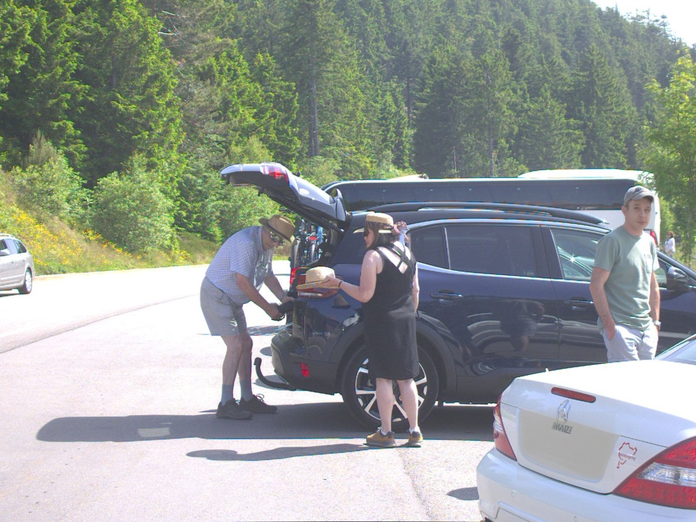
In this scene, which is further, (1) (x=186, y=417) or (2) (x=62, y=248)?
(2) (x=62, y=248)

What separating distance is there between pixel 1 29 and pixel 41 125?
836cm

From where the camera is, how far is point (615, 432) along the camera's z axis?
5100 mm

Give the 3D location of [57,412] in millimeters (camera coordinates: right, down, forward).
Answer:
(-2327, 1205, 11933)

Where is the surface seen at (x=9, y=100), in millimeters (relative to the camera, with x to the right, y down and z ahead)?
(-16862, -7945, 74349)

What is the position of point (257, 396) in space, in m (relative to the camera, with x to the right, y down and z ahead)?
(-0.72, 1.07, 11.82)

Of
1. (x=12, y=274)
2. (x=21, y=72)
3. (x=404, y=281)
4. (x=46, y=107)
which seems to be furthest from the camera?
(x=46, y=107)

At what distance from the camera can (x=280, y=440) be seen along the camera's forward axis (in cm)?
1048

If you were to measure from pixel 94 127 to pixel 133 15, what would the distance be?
628cm

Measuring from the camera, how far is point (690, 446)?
190 inches

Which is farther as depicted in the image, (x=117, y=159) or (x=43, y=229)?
(x=117, y=159)

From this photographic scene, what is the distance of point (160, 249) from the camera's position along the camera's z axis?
74292 mm

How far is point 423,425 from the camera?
33.2ft

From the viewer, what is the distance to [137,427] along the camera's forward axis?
36.3ft

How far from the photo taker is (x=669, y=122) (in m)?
26.2

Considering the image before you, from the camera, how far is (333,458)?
32.1 ft

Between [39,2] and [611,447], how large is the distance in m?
76.3

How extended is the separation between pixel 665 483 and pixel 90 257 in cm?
5875

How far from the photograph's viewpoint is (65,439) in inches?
414

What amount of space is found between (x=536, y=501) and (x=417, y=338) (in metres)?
4.59

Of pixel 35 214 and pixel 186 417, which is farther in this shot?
pixel 35 214

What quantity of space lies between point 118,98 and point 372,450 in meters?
71.6

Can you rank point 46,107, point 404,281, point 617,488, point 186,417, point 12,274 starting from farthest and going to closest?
point 46,107 > point 12,274 > point 186,417 > point 404,281 > point 617,488
